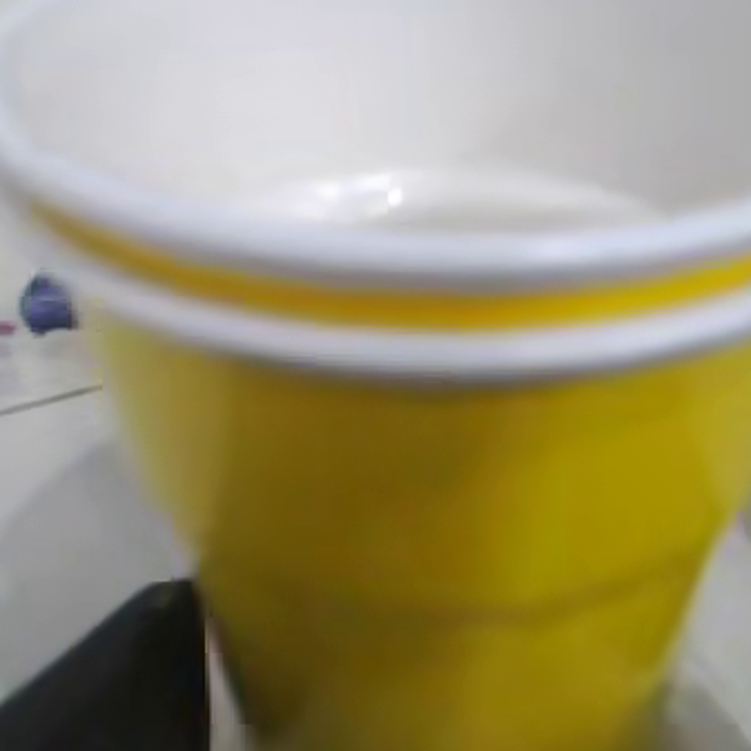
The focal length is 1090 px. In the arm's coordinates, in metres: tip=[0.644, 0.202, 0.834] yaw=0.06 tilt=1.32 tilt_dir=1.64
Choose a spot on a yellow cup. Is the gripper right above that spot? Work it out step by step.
Yellow cup: at (451, 460)
Going straight down, the gripper lands at: (480, 738)
Gap right in the picture ≈ -0.002 m
Gap up in the picture ≈ -0.029 m (measured parallel to the ground, though from here the point appears above the landing spot)
Picture right, in the arm's axes = (cos(yaw), sin(yaw)) = (cos(0.06), sin(0.06)) = (0.998, 0.060)
Picture up, in the arm's axes = (-sin(yaw), cos(yaw)) = (-0.060, 0.998)
Move = gap right · picture right + gap up · picture up = -0.002 · (0.998, 0.060) + (-0.029) · (-0.060, 0.998) = (0.000, -0.029) m
Goal = tip + move = (0.644, 0.202) + (0.000, -0.029) = (0.644, 0.173) m
Distance to move = √(0.000² + (-0.029)²) = 0.029 m
Lined up (within 0.02 m)? 0.029 ≥ 0.02, so no
